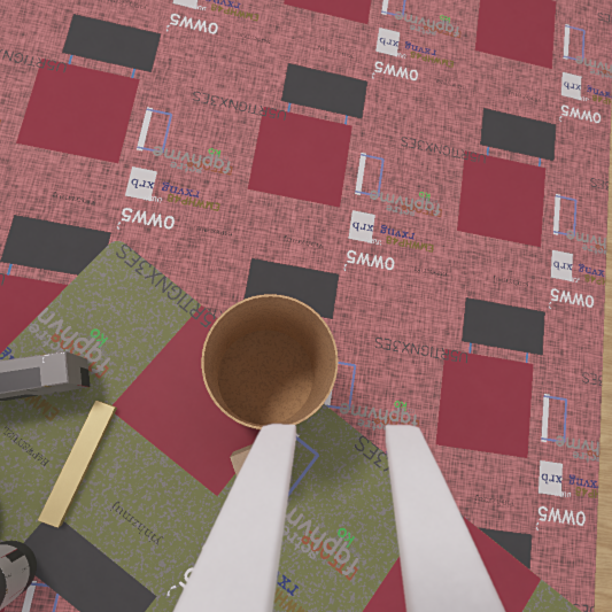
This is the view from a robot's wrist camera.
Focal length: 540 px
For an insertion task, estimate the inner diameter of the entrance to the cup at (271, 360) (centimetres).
approximately 8.4cm

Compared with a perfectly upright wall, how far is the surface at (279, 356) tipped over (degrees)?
approximately 90°

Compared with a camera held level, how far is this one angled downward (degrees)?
approximately 77°

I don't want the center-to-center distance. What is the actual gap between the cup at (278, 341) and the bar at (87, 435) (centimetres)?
approximately 8.4cm

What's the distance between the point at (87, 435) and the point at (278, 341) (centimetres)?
approximately 17.4cm

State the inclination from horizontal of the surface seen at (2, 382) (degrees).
approximately 0°

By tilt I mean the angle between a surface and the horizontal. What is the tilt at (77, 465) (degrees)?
approximately 0°

